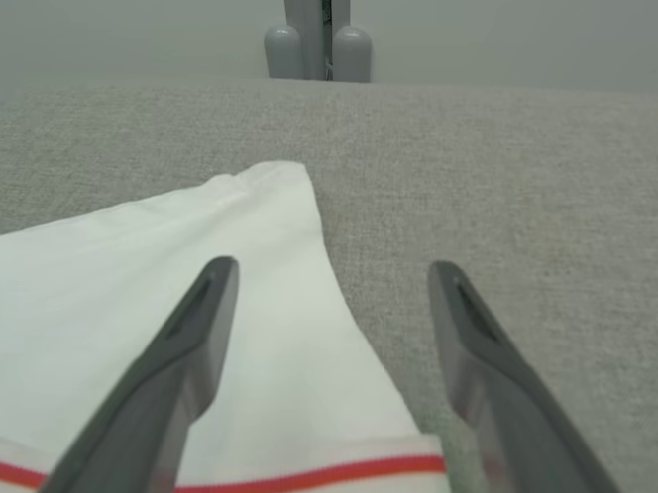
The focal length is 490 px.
The spot at pixel (x=274, y=9): how much farther than the spot at pixel (x=532, y=297)?
~12.9 inches
How far is the spot at pixel (x=521, y=150) from me, looking through this camera?
~7.5 inches
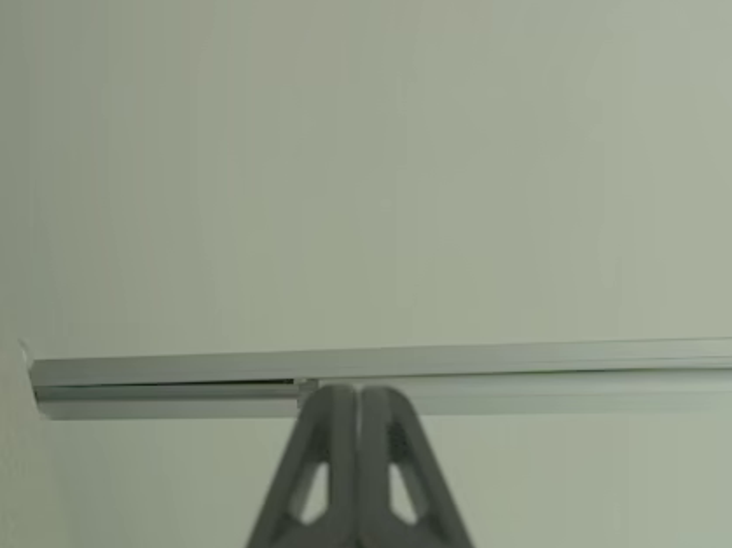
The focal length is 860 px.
How far is the spot at pixel (x=542, y=6) from me, looking through this camera?
~24.5 inches
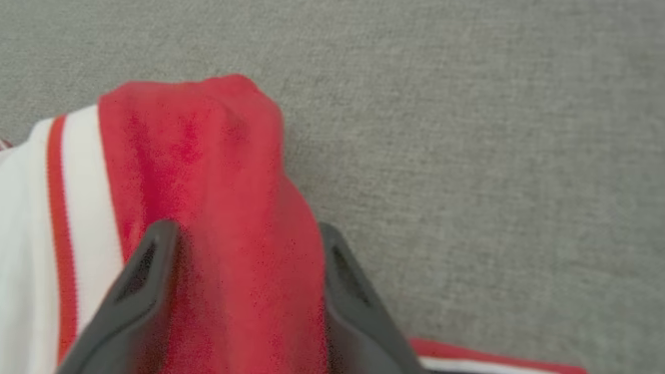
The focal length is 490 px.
How far is the spot at pixel (x=586, y=133) from me, looking through this camera?
~5.7 inches
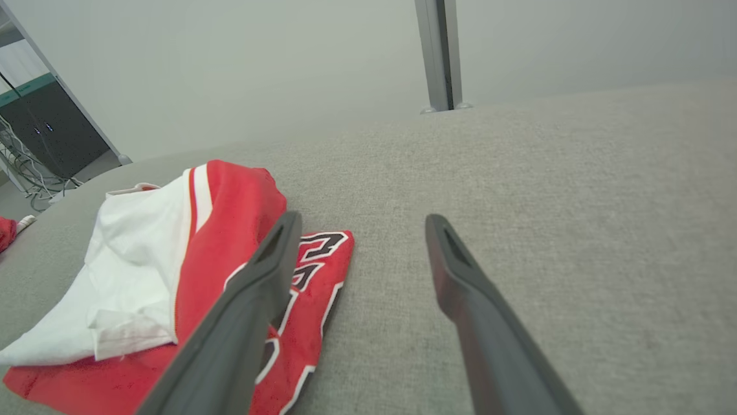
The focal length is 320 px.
How far is the garment at (x=149, y=280) from me, looking through this camera?
~7.4 inches
